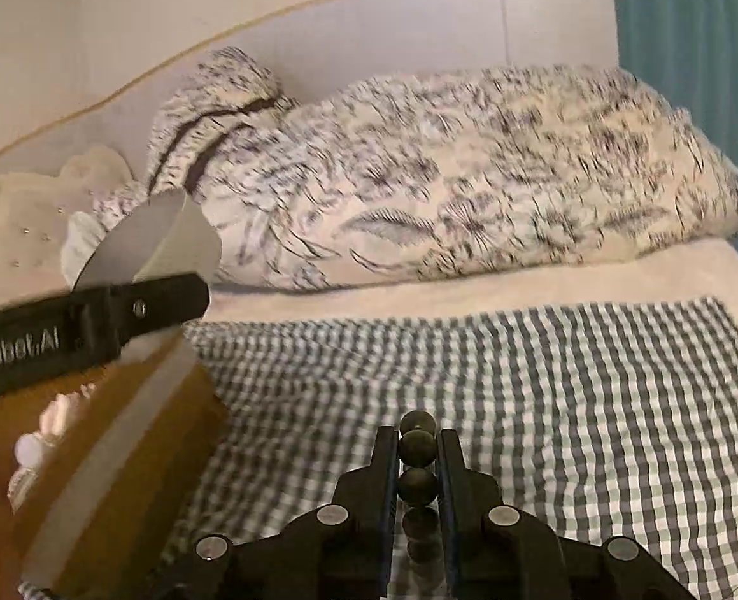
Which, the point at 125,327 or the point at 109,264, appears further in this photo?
the point at 109,264

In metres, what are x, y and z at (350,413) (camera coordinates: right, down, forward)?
(-0.019, 0.111, 0.375)

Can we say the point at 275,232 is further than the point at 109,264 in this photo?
Yes

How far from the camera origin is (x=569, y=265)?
504 millimetres

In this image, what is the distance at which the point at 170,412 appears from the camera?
0.318 metres

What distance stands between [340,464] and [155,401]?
0.177m

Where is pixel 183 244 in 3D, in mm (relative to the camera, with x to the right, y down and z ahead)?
(-72, -22, 141)

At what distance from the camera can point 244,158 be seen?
0.591 m

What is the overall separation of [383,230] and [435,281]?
0.102m

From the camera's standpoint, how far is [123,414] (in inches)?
10.44

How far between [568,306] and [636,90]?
1.802ft

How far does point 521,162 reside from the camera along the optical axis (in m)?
0.520

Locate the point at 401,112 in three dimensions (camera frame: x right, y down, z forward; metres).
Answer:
(0.050, -0.341, 0.655)

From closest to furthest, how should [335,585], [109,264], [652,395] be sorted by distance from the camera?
[335,585] → [109,264] → [652,395]

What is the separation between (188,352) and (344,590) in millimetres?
343

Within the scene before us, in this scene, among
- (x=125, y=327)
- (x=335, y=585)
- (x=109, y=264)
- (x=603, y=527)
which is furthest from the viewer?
(x=603, y=527)

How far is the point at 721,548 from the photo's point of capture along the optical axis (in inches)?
6.07

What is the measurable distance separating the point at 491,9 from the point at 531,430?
114.0 centimetres

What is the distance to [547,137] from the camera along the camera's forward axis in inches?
21.35

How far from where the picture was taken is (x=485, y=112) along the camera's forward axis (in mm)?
644

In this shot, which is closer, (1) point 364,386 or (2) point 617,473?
(2) point 617,473

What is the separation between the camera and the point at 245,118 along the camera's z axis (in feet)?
2.404

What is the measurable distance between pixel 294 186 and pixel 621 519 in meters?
0.563
